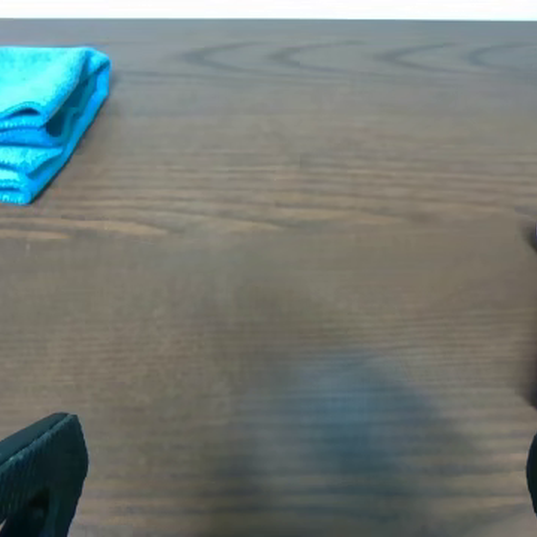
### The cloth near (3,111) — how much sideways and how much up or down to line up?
I'd say 0.193 meters to the left and 0.028 meters up.

